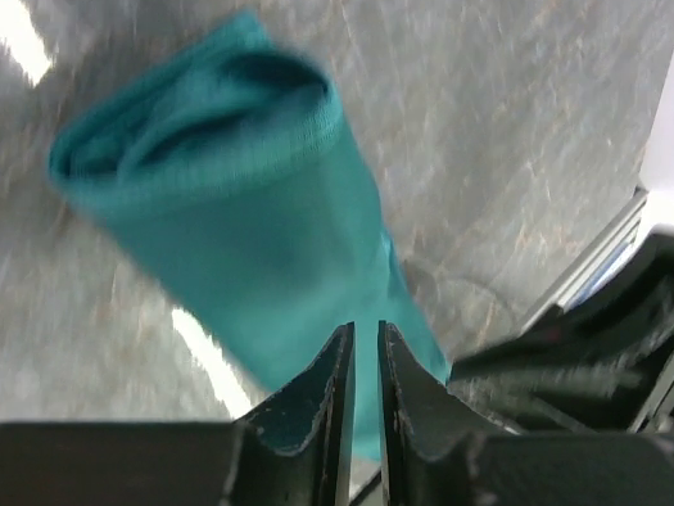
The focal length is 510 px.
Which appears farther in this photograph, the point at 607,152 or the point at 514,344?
the point at 607,152

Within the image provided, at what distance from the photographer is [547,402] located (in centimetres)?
21.7

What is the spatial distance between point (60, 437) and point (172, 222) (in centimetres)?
12.1

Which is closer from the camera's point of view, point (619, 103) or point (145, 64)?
point (145, 64)

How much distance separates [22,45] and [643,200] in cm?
64.2

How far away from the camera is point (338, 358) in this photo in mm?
115

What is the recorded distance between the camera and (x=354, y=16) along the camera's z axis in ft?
0.601

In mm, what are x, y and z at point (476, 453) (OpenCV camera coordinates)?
(11, 16, 38)

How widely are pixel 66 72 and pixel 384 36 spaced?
0.379 feet

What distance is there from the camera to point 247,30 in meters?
0.154

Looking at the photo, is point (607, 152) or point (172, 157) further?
point (607, 152)

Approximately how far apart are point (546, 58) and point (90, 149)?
0.840 feet

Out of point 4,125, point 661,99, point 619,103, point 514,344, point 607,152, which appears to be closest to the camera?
point 4,125

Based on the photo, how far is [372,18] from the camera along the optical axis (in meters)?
0.189

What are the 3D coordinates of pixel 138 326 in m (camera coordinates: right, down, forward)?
(-0.067, 0.025, 0.174)

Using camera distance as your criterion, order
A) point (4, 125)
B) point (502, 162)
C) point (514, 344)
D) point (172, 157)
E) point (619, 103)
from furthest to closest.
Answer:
point (619, 103) → point (502, 162) → point (514, 344) → point (172, 157) → point (4, 125)

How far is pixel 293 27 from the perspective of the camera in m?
0.168

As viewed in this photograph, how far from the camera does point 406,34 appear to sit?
0.669 feet

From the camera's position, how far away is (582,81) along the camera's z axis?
0.335 meters

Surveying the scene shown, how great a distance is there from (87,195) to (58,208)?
0.012m

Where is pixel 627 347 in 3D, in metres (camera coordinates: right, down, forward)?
(0.107, 0.035, 0.177)

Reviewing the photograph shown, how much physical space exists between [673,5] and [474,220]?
0.911 ft

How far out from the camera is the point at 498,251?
35.2cm
